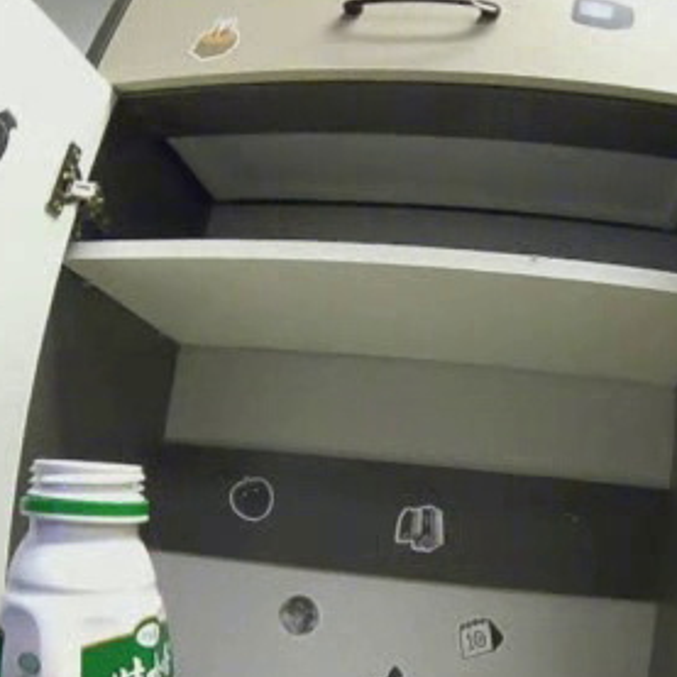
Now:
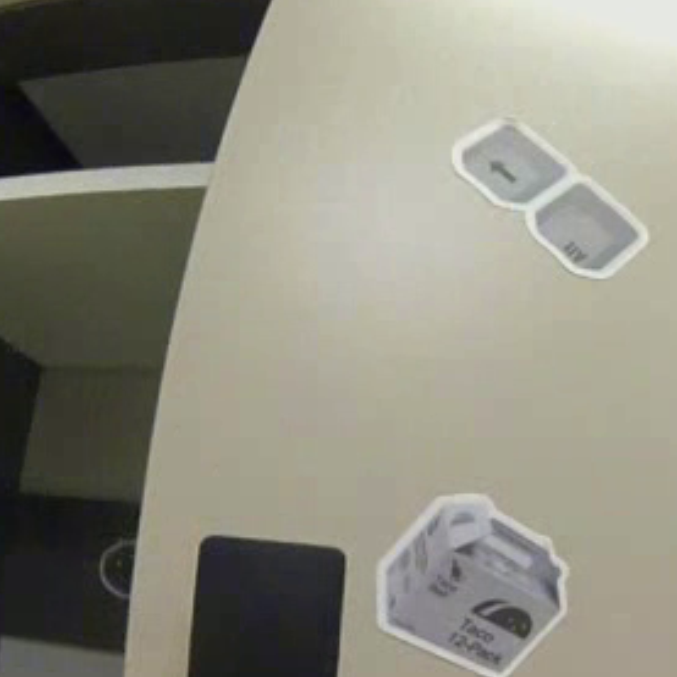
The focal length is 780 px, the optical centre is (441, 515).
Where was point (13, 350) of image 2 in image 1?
[160, 334]
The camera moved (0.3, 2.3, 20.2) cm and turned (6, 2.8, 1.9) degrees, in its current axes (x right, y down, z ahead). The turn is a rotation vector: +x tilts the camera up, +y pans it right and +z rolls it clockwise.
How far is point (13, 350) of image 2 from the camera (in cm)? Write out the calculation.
Match in image 1: (160, 334)
Lens distortion: too large to triangulate
Depth ≈ 47.1 cm
